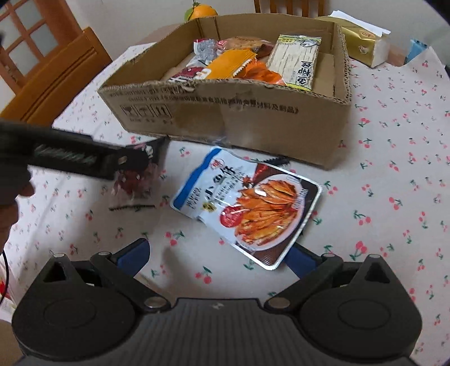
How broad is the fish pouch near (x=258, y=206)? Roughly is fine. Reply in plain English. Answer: It's about 7 cm across.
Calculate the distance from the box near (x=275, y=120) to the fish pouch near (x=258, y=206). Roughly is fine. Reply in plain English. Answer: Around 7 cm.
